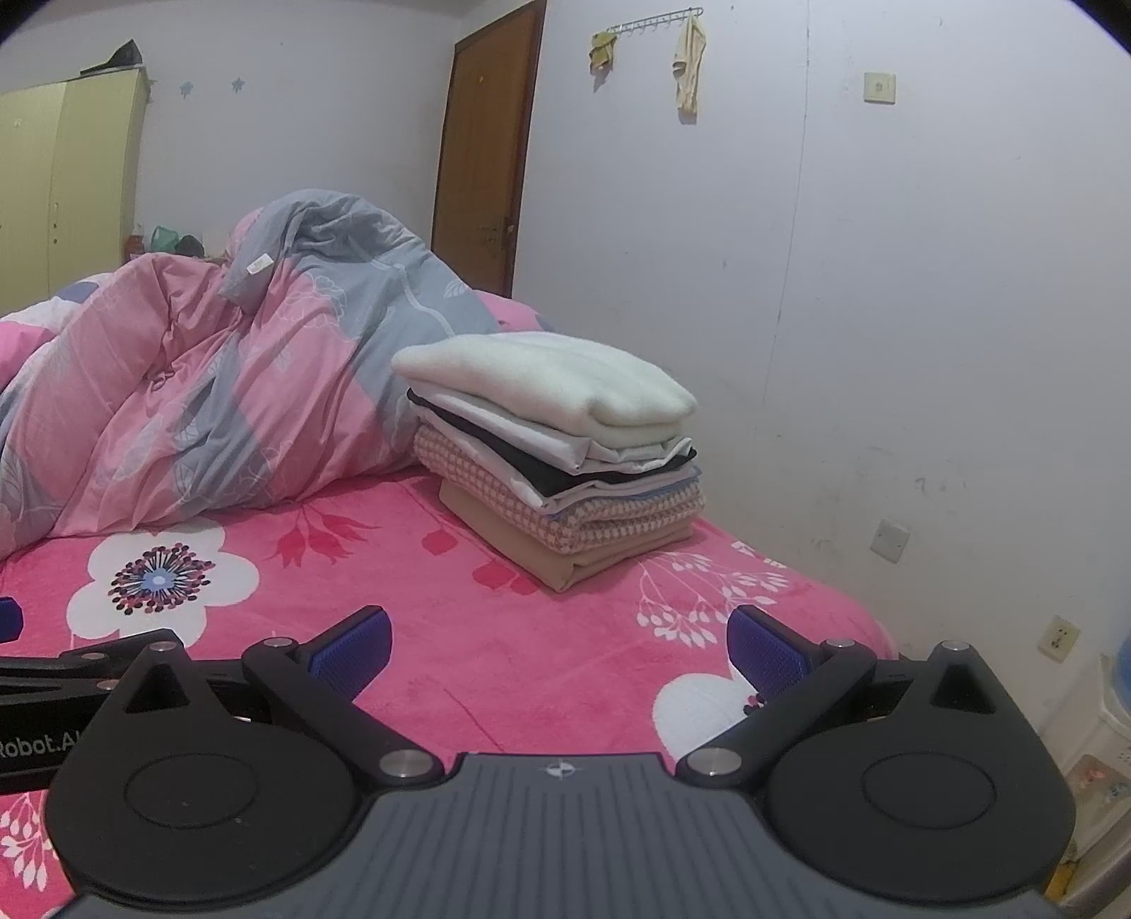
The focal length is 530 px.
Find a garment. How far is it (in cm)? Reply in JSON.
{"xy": [583, 387], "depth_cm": 46.1}
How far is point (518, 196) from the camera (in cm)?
198.1
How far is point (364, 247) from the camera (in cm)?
76.1
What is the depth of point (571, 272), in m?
1.827
